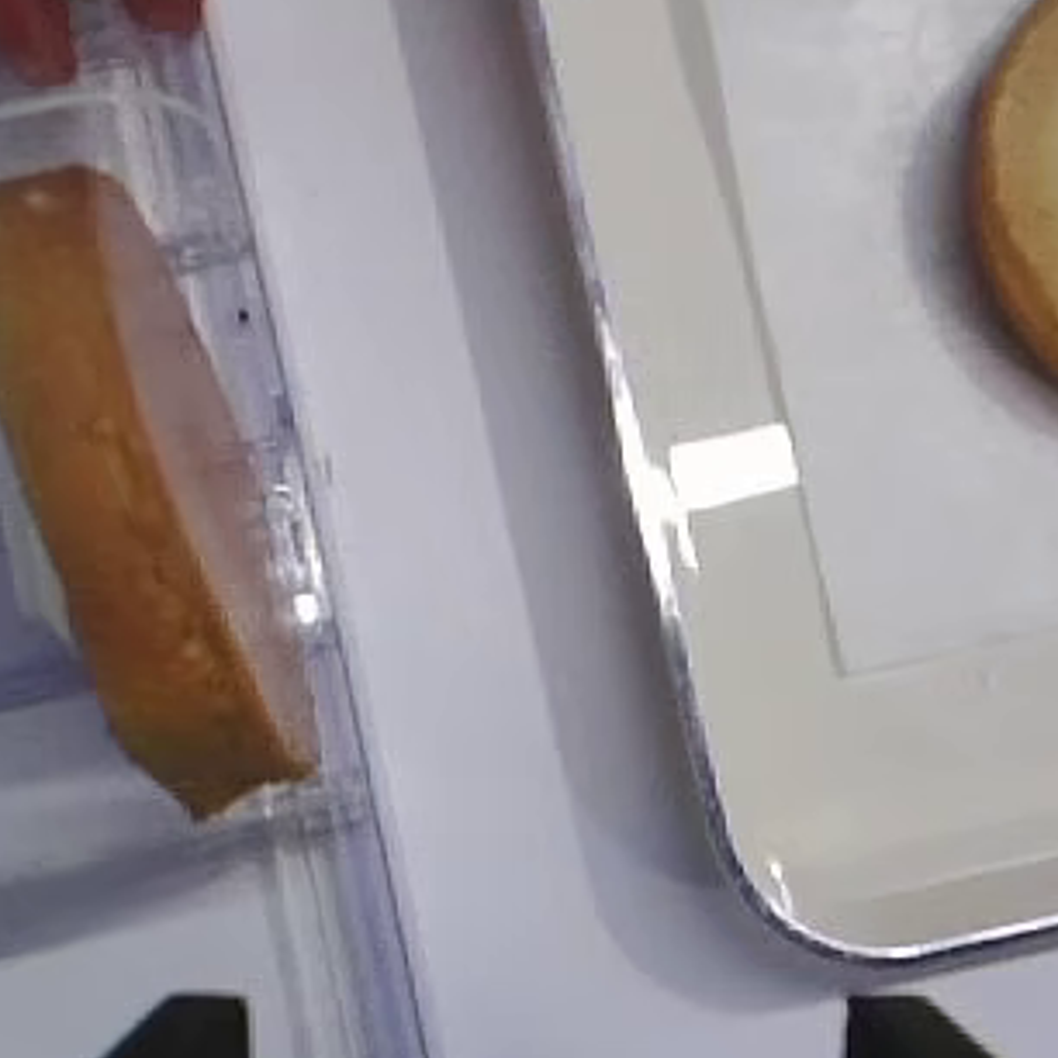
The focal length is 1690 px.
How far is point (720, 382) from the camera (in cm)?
31.0
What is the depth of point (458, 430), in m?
0.310
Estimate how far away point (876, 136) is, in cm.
31.3
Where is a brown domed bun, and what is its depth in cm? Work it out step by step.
Location: (143, 548)
Endpoints: (28, 178), (248, 794)
Size in the image = sqrt((248 - 28)^2 + (794 - 178)^2) = 654 px
Physical size ≈ 8.7 cm
Distance from the camera = focal length * physical size / size in the image = 1690 * 8.7 / 654 = 22.5 cm
